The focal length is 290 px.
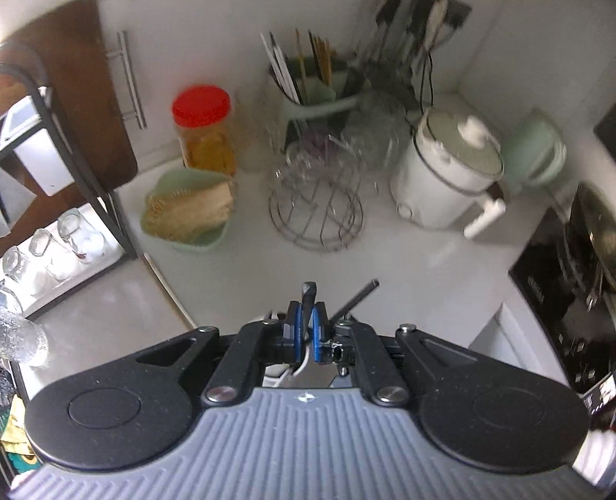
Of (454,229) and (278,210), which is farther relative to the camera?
(454,229)

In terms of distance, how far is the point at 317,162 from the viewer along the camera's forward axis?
0.408 m

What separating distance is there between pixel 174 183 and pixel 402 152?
433mm

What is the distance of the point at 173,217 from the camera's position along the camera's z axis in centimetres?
39.6

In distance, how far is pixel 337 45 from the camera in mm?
479

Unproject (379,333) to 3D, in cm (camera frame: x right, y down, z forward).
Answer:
(11.4, 14.2, 43.2)

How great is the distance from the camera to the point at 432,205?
48.6 centimetres

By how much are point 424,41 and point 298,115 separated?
0.980 ft

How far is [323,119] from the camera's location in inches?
18.88

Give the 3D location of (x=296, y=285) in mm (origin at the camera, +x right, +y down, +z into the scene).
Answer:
(-16, 66, 445)

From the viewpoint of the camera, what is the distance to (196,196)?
1.312 feet

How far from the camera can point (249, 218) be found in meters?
0.487

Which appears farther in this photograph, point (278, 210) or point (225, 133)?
point (278, 210)

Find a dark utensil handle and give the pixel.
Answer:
(308, 296)

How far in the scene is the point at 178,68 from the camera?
1.150 ft

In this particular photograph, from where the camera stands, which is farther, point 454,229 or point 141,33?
point 454,229

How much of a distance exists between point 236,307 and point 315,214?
21.2 cm

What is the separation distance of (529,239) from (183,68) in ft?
2.825
